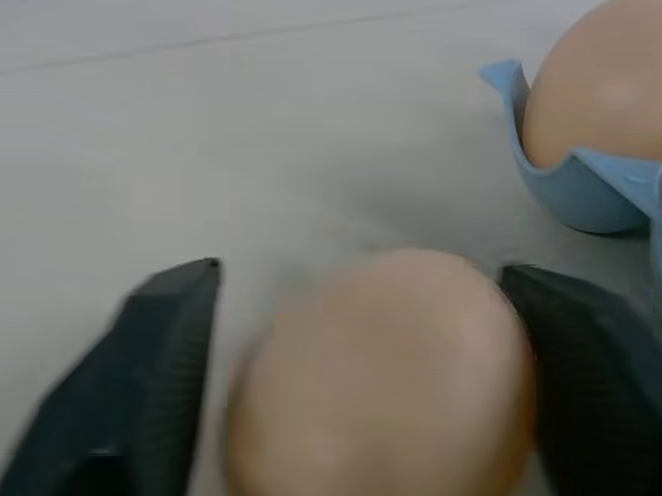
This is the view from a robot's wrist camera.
1. What's the distance from my viewpoint to point (473, 355)? A rough figure will do. Reply in plain English.
Depth: 75 millimetres.
2. What's the distance from my viewpoint to point (207, 267)? A rough figure will do. Reply in plain English.
Depth: 92 millimetres.
3. What's the distance from my viewpoint to point (593, 298)? A rough figure will do. Reply in plain English.
Depth: 82 millimetres.
